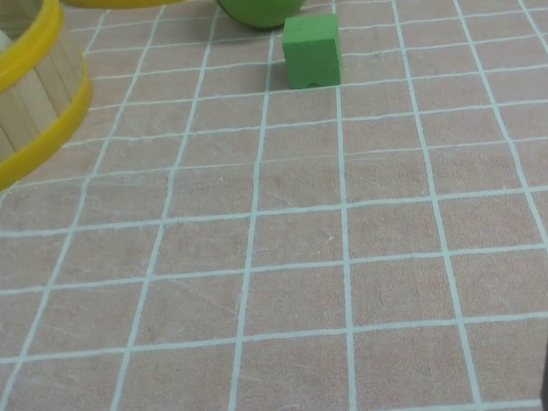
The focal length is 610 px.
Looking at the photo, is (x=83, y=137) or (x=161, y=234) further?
(x=83, y=137)

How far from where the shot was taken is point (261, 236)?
0.311 m

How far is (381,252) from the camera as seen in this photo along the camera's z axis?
0.950 feet

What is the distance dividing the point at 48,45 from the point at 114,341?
19.7 centimetres

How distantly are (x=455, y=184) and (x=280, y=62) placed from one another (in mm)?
175

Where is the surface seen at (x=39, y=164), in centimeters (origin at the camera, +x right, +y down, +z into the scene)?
(-13.9, -2.5, 38.6)

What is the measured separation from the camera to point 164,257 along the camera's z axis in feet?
1.027

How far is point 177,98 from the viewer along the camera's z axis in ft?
1.382

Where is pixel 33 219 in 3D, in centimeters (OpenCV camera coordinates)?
(-12.9, 0.8, 35.0)

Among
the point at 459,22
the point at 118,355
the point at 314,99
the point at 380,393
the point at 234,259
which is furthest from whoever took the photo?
the point at 459,22

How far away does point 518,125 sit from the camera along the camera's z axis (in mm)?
342

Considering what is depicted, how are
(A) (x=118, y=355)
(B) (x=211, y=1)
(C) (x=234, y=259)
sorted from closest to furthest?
(A) (x=118, y=355) < (C) (x=234, y=259) < (B) (x=211, y=1)

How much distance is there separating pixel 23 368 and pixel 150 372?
57mm

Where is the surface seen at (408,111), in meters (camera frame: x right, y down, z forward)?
(0.082, -0.058, 0.369)

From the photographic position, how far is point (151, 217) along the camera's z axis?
33.6 centimetres

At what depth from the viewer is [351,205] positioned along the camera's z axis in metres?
0.317

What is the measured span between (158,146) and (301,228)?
11.9cm

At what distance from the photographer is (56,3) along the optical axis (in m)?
0.410

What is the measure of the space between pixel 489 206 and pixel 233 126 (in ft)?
0.548

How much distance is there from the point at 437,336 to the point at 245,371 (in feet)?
0.268

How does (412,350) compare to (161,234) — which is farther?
(161,234)

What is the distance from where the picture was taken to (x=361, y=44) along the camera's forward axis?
436 mm

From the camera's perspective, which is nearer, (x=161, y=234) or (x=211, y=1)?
(x=161, y=234)
